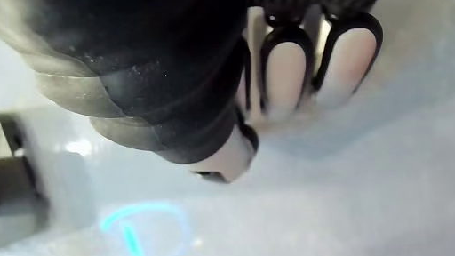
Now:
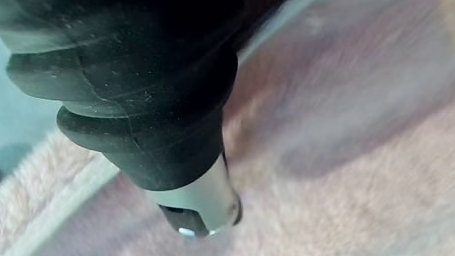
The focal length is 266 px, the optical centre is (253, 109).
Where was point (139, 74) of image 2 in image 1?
on the gripper
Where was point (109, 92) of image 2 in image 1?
on the gripper
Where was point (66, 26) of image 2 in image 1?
on the gripper
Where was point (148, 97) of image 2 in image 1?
on the gripper
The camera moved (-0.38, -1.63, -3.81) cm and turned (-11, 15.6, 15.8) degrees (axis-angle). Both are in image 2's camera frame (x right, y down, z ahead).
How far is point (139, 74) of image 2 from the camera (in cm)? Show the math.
In image 1: it moves with the camera, so can't triangulate
Depth by eye ≈ 4.9 cm
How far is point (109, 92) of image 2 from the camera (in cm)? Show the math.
In image 1: it moves with the camera, so can't triangulate
Depth by eye ≈ 5.0 cm
